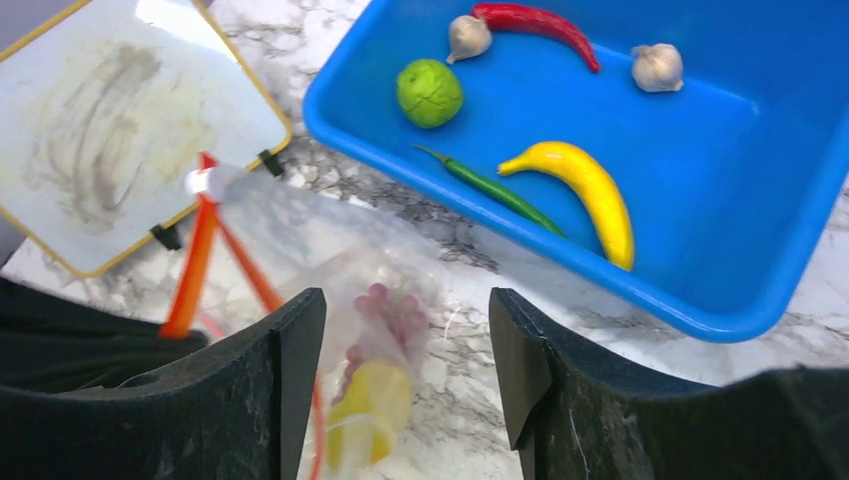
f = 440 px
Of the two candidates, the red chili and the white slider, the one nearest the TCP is the white slider.
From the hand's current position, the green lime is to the right.
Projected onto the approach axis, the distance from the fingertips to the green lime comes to 308 mm.
